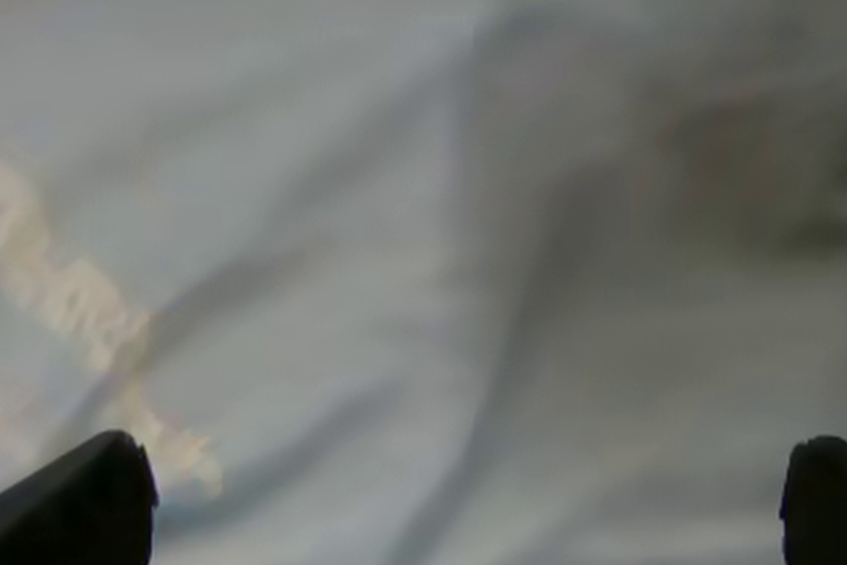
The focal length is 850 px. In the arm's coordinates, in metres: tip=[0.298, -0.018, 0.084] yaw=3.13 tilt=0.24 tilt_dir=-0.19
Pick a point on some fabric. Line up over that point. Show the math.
Fabric: pixel (477, 108)
Spot straight below the gripper: (571, 171)
Offset right in the picture ≈ -0.020 m
Offset up in the picture ≈ 0.012 m
Picture right, in the arm's axes = (cos(yaw), sin(yaw)) = (cos(3.13), sin(3.13)) = (-1.000, 0.012)
Picture up, in the arm's axes = (-sin(yaw), cos(yaw)) = (-0.012, -1.000)
Move = offset right × picture right + offset up × picture up = -0.020 × (-1.000, 0.012) + 0.012 × (-0.012, -1.000) = (0.020, -0.012) m
Goal = tip + move = (0.298, -0.018) + (0.020, -0.012) = (0.318, -0.030) m
Distance to move = √(0.020² + (-0.012)²) = 0.023 m
Lined up before moving (within 0.02 m)? 0.023 ≥ 0.02, so no
